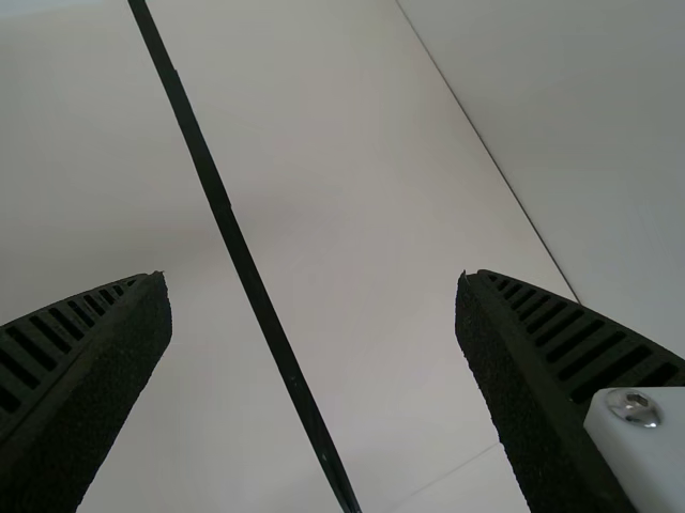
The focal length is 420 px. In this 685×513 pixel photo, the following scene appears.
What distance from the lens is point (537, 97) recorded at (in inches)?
16.29

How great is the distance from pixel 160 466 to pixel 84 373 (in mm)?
317

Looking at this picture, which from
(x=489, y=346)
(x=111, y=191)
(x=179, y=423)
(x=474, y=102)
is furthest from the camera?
(x=474, y=102)

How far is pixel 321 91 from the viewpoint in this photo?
1.596ft

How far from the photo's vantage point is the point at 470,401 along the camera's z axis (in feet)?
1.30

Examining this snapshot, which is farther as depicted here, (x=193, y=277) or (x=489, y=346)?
(x=193, y=277)

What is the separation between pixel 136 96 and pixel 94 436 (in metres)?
0.45

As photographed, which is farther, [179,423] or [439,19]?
[439,19]

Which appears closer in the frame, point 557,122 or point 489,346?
point 489,346

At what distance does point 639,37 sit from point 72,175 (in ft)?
1.64

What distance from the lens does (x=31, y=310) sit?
0.36 m

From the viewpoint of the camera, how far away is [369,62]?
51.4cm

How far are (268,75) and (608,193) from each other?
0.38m

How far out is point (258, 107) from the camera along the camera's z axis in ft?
1.52

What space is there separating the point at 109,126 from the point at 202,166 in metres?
0.10

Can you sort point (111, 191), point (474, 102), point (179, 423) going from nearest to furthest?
point (179, 423), point (111, 191), point (474, 102)

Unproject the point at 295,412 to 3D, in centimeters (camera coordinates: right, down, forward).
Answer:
(-4.1, 13.7, 36.7)

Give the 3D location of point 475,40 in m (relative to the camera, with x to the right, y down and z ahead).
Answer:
(0.146, -0.238, 0.460)

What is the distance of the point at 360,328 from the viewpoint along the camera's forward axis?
1.318 ft

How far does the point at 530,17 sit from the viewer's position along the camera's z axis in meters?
0.39

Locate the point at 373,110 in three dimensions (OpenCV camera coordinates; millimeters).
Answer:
(35, -169, 490)

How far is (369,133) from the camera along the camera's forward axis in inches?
18.86

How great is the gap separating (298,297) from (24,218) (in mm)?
261
